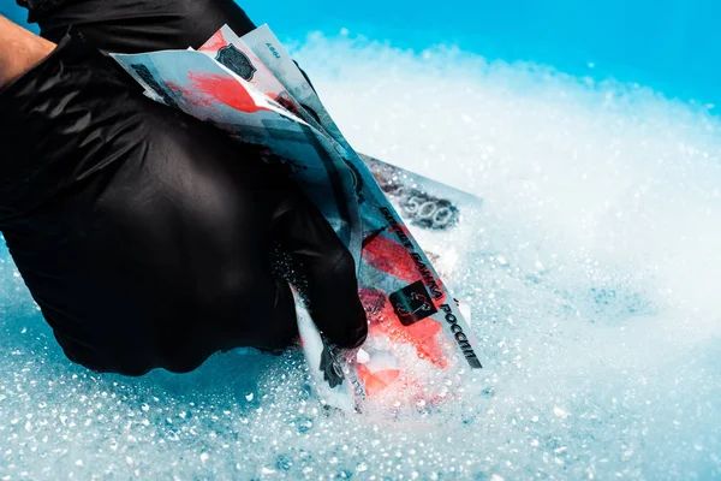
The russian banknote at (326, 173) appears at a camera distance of 364mm.
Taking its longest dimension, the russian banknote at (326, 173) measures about 145mm.
